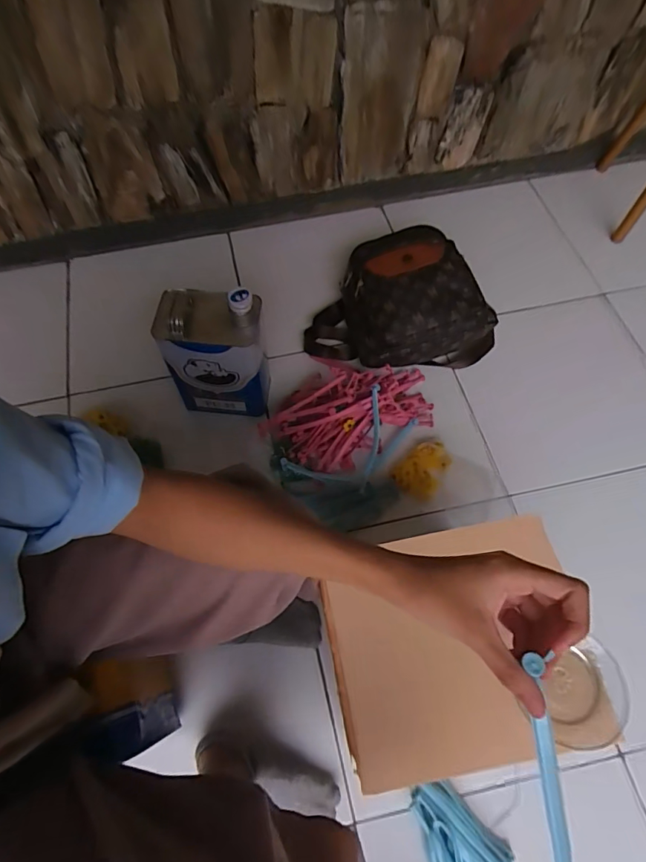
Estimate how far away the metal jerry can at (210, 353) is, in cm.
82.4
